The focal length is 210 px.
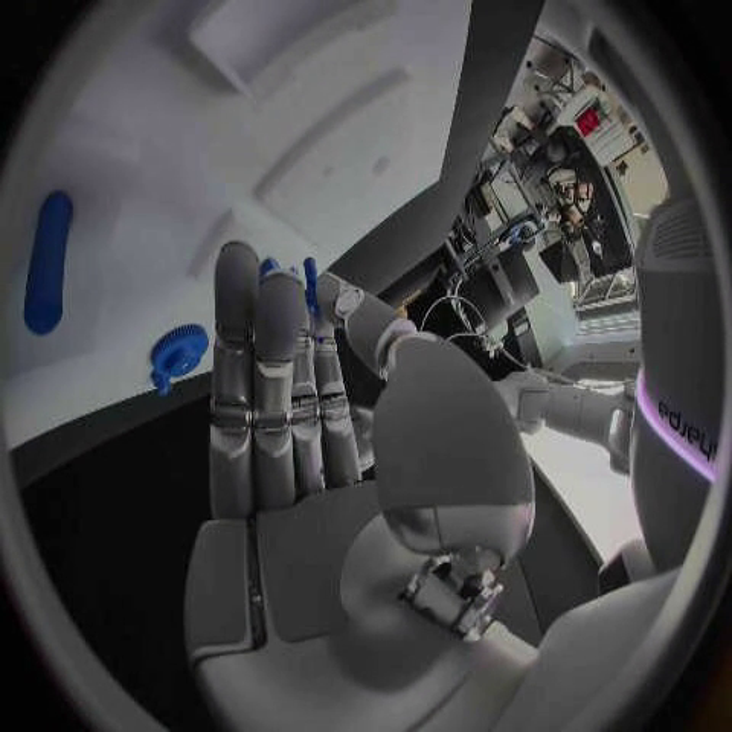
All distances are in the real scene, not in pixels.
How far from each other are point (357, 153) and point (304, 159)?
44 millimetres

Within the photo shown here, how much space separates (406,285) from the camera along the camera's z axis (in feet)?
4.581

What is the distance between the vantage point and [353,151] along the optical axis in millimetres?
117

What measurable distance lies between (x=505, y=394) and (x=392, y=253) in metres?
0.348

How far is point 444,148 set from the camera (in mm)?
163

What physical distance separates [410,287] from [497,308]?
612 millimetres

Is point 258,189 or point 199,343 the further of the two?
point 199,343

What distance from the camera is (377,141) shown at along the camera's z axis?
11.8cm

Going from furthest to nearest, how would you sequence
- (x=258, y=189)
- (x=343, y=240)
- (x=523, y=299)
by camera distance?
(x=523, y=299), (x=343, y=240), (x=258, y=189)

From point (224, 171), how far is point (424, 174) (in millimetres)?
212

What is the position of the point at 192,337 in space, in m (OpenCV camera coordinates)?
(-0.160, -0.021, 0.157)

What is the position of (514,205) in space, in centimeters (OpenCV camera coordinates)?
(210.3, -174.6, 199.3)

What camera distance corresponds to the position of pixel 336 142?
0.336 ft

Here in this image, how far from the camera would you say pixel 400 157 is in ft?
0.486

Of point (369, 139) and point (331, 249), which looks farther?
point (331, 249)

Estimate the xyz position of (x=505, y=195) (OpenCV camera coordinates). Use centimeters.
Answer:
(198.2, -184.9, 201.2)

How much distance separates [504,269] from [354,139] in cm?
133.3

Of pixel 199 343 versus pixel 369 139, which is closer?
pixel 369 139

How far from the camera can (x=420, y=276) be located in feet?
4.446

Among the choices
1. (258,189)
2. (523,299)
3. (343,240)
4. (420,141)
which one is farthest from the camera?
(523,299)

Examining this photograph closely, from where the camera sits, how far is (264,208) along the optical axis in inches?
4.60

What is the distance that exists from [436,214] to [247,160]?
13.87 inches

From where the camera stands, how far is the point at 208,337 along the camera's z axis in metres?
0.199
